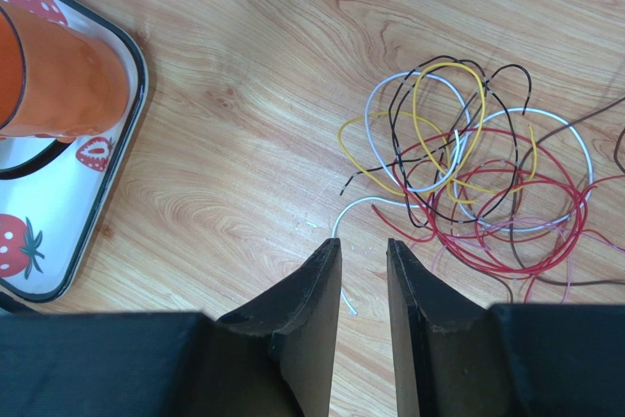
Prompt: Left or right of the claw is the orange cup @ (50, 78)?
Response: Left

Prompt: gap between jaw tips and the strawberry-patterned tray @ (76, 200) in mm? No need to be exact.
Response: 322 mm

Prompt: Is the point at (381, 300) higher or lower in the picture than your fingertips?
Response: Lower

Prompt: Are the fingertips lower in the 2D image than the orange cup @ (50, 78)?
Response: Yes

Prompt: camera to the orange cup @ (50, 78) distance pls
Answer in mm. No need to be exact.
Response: 244 mm

